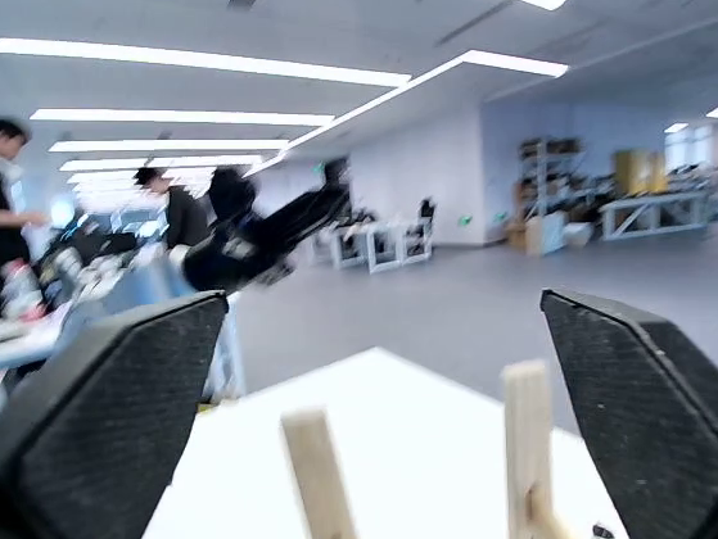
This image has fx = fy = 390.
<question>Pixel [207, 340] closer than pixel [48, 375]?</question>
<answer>No.</answer>
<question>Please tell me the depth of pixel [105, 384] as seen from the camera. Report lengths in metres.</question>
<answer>0.064 m.</answer>
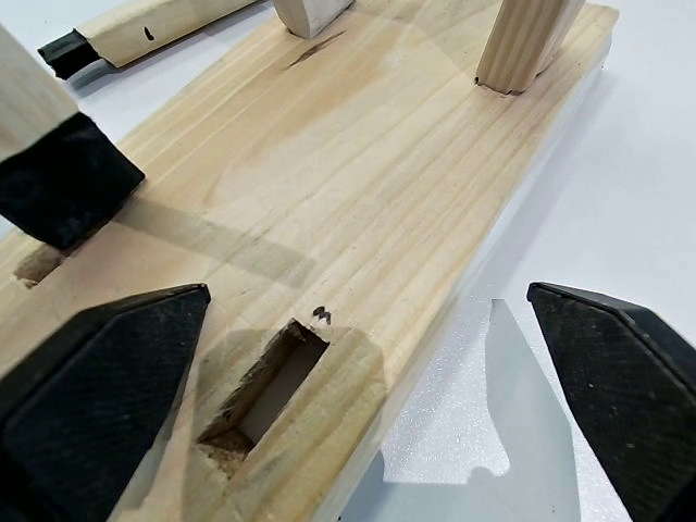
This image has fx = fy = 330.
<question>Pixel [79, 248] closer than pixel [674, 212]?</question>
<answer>Yes.</answer>
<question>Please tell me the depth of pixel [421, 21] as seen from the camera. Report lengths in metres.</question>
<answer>0.173 m.</answer>
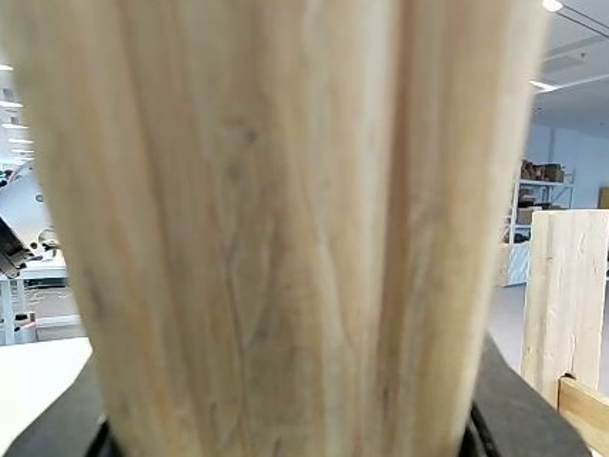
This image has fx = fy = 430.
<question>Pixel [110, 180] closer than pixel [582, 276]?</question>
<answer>Yes.</answer>
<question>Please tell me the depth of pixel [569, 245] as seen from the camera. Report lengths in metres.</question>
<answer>0.272 m.</answer>
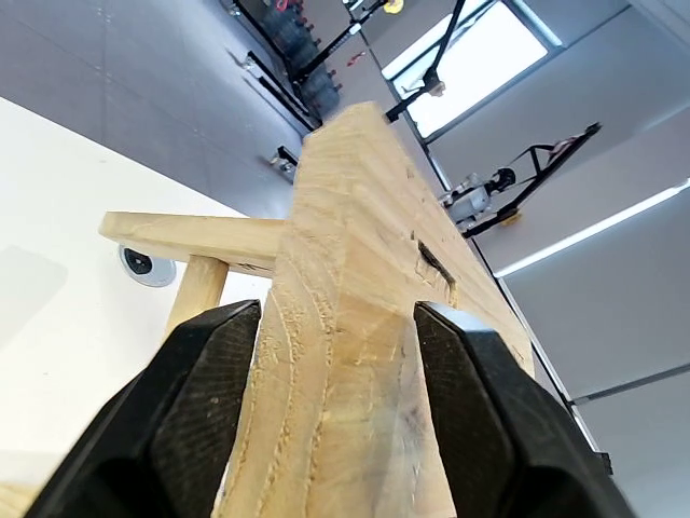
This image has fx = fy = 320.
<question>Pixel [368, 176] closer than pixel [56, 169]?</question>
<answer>Yes.</answer>
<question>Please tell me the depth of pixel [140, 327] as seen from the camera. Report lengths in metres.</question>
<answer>0.299 m.</answer>
